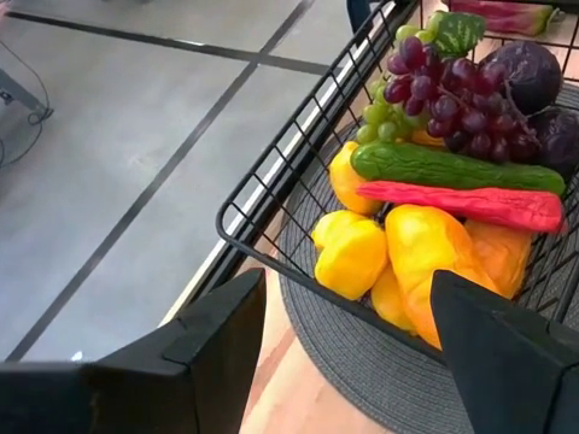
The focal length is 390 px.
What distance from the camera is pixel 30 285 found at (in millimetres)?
1863

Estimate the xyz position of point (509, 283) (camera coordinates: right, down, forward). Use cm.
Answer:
(15.7, 4.8, 26.5)

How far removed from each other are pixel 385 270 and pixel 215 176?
1564mm

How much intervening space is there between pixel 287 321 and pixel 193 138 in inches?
69.40

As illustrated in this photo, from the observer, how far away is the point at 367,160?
30.2 cm

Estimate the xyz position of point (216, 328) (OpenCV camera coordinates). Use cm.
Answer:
(-1.3, 2.0, 7.1)

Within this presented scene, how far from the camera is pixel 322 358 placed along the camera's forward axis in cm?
33.1

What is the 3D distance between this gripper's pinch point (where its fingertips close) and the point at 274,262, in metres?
0.165

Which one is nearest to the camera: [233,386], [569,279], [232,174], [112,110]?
[233,386]

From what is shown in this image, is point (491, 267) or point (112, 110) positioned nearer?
point (491, 267)

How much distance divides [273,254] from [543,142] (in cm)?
26.3

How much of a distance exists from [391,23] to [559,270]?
1.247 feet

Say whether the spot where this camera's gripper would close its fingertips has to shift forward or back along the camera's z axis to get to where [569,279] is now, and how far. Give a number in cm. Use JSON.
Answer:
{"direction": "forward", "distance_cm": 7.8}

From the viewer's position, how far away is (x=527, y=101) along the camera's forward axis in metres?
0.283

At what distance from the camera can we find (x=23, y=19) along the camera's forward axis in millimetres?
3767

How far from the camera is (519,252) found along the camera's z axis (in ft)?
0.885

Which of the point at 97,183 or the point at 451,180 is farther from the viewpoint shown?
the point at 97,183

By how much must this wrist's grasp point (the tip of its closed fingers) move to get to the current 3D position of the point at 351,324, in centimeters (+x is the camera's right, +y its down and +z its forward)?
(3.5, 7.4, 22.8)

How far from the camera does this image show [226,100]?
2052 mm

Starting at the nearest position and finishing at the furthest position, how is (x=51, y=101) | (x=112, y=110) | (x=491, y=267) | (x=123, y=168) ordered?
(x=491, y=267), (x=123, y=168), (x=112, y=110), (x=51, y=101)

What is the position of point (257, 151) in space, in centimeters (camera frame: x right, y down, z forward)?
(-13.8, -29.4, 177.2)

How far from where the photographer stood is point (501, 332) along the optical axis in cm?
7.0

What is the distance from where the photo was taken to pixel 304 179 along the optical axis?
1.443 ft

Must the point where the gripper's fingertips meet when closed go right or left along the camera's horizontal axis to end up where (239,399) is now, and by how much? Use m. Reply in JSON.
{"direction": "left", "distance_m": 0.030}

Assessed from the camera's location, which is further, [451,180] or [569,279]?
[451,180]

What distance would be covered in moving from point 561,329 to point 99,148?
246.7cm

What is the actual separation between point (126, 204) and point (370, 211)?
1.786 meters
